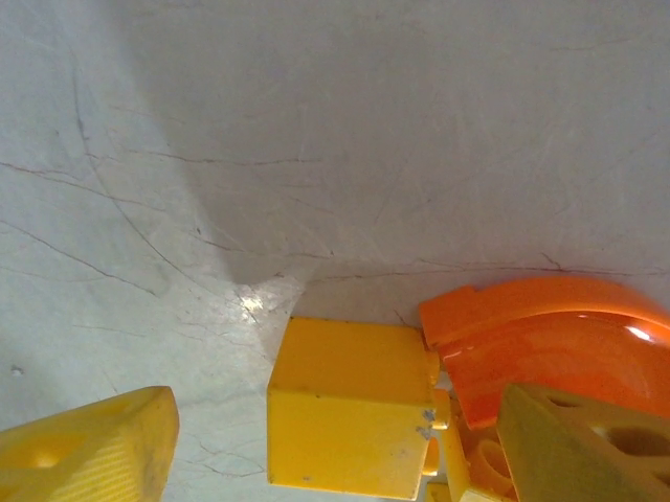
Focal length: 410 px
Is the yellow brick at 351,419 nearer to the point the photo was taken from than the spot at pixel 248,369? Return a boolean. true
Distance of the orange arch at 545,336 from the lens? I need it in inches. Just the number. 4.0
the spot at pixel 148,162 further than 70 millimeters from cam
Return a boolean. true
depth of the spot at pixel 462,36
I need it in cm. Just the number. 9.0
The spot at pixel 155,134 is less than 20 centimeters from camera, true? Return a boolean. true
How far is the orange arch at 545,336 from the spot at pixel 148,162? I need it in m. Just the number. 0.110
